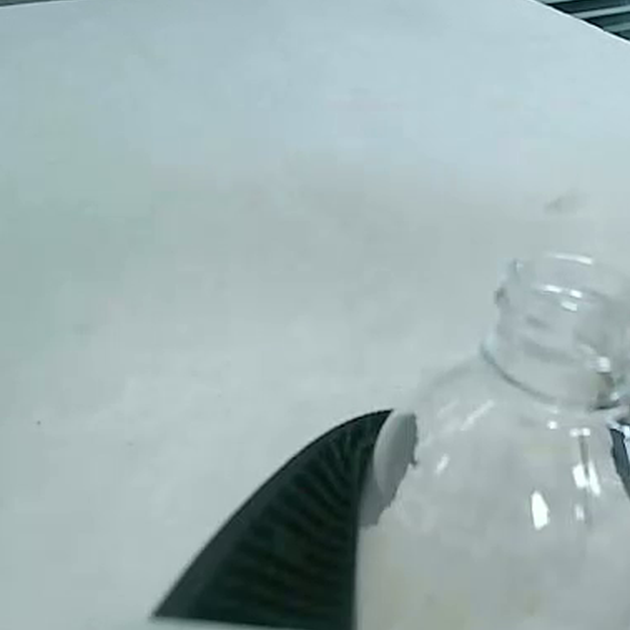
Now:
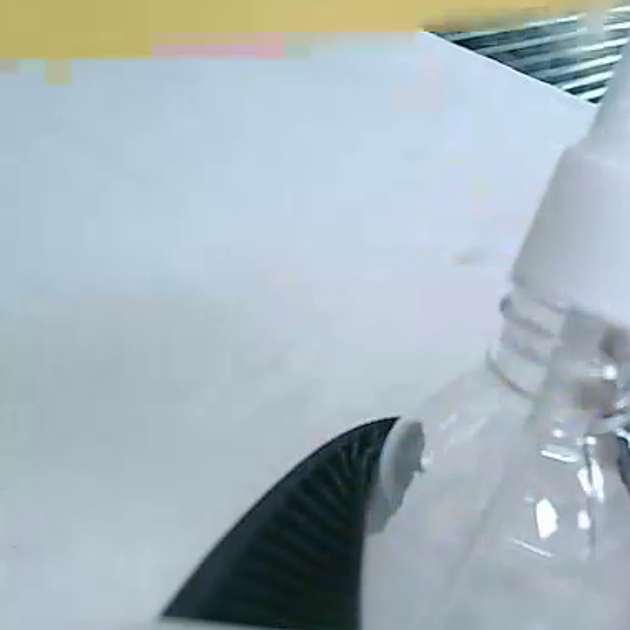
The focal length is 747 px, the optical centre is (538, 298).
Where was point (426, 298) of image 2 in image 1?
[515, 244]
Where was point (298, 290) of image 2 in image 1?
[389, 229]
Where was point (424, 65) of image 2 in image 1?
[509, 24]
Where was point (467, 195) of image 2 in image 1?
[555, 148]
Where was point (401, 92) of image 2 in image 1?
[487, 48]
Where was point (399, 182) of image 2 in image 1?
[486, 133]
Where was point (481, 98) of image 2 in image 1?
[567, 57]
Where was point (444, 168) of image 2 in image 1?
[531, 122]
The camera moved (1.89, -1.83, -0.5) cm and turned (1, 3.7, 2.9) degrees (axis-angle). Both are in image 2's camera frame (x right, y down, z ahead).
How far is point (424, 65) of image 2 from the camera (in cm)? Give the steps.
Same point in image 1: (509, 24)
Lens distortion: small
Corrected for the turn = (509, 24) rotated by (-1, -3.7, -2.9) degrees = (447, 40)
Disparity in y = 40 - 65 = -25 px
Pixels from centre = 40 - 298 = -258 px
Depth = (focal length * move down - pixels from centre * move ahead) / disparity = (747 * (-1.83) - (-258) * (-0.5)) / (-25) = (-1367.01 - 129) / (-25) = -1496.01 / (-25) = 59.8 cm
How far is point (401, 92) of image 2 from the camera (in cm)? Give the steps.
Same point in image 1: (487, 48)
Lens distortion: small
Corrected for the turn = (487, 48) rotated by (-1, -3.7, -2.9) degrees = (426, 65)
Disparity in y = 65 - 92 = -27 px
Pixels from centre = 65 - 298 = -233 px
Depth = (focal length * move down - pixels from centre * move ahead) / disparity = (747 * (-1.83) - (-233) * (-0.5)) / (-27) = (-1367.01 - 116.5) / (-27) = -1483.51 / (-27) = 54.9 cm
